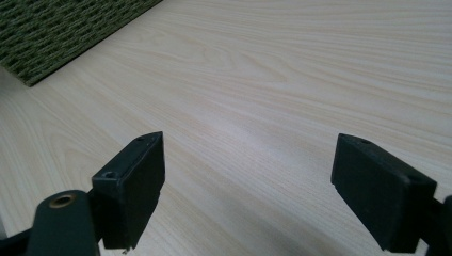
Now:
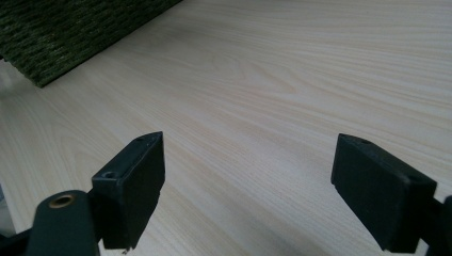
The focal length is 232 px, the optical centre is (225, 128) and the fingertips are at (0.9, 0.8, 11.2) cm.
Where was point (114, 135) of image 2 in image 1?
[104, 131]
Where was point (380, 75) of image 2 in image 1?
[371, 60]
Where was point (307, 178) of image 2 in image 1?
[299, 166]
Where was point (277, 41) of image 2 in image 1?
[268, 30]
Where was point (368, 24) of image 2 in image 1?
[359, 10]
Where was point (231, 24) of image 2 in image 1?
[222, 15]
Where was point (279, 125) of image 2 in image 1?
[271, 114]
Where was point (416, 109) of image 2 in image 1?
[408, 93]
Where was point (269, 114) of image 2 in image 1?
[260, 104]
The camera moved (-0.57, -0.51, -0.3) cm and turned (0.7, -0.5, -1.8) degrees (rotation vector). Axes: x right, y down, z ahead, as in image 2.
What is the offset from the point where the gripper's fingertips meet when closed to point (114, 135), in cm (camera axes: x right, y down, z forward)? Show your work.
Same point in image 1: (104, 131)
Lens distortion: small
Without the rotation = (104, 131) rotated by (-0.7, 0.5, 1.8) degrees = (106, 130)
Shift in x = 106 - 114 = -8 px, too small to triangulate
Depth: about 23.7 cm
Right of the camera = (x - centre x) * depth / focal length = (114 - 225) * 23.7 / 232 = -11.3 cm
Down from the camera = (y - centre y) * depth / focal length = (135 - 128) * 23.7 / 232 = 0.7 cm
Offset = (right, down, depth) - fingertips = (-11.3, 0.7, 23.7) - (0.9, 0.8, 11.2) = (-12.2, -0.1, 12.5) cm
Between the fingers? no
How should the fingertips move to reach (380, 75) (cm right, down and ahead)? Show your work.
Same point in image 1: (371, 60)
Lens distortion: small
Without the rotation = (371, 60) rotated by (-0.7, 0.5, 1.8) degrees = (375, 67)
Shift in y = 67 - 75 = -8 px, too small to triangulate
Depth: about 19.9 cm
Right of the camera = (x - centre x) * depth / focal length = (380 - 225) * 19.9 / 232 = 13.3 cm
Down from the camera = (y - centre y) * depth / focal length = (75 - 128) * 19.9 / 232 = -4.5 cm
Offset = (right, down, depth) - fingertips = (13.3, -4.5, 19.9) - (0.9, 0.8, 11.2) = (12.4, -5.3, 8.7) cm
Between the fingers? no
